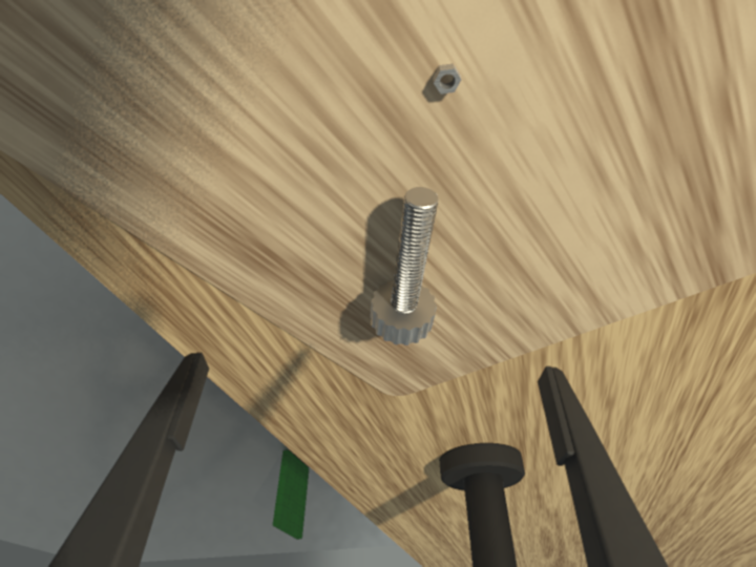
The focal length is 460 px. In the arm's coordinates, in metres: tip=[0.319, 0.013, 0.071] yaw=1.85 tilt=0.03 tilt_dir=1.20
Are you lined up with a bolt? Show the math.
Bolt: pixel (404, 303)
Where the gripper would land: (376, 151)
Gap right in the image ≈ 0.018 m
Gap up in the image ≈ -0.081 m
Image right, in the arm's axes = (cos(yaw), sin(yaw)) = (cos(1.85), sin(1.85)) = (-0.276, 0.961)
Image up, in the arm's axes = (-sin(yaw), cos(yaw)) = (-0.961, -0.276)
Move = gap right · image right + gap up · image up = 0.018 · (-0.276, 0.961) + (-0.081) · (-0.961, -0.276) = (0.073, 0.040) m
New position = tip + move = (0.319, 0.013) + (0.073, 0.040) = (0.392, 0.053) m
Distance to move = √(0.073² + 0.040²) = 0.083 m
Lined up (within 0.02 m)? 0.083 ≥ 0.02, so no
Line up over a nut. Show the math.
Nut: pixel (449, 85)
Where the gripper would land: (376, 151)
Gap right in the image ≈ 0.029 m
Gap up in the image ≈ 0.033 m
Image right, in the arm's axes = (cos(yaw), sin(yaw)) = (cos(1.85), sin(1.85)) = (-0.276, 0.961)
Image up, in the arm's axes = (-sin(yaw), cos(yaw)) = (-0.961, -0.276)
Move = gap right · image right + gap up · image up = 0.029 · (-0.276, 0.961) + 0.033 · (-0.961, -0.276) = (-0.040, 0.019) m
New position = tip + move = (0.319, 0.013) + (-0.040, 0.019) = (0.279, 0.032) m
Distance to move = √((-0.040)² + 0.019²) = 0.044 m
Lined up already (within 0.02 m)? 0.044 ≥ 0.02, so no
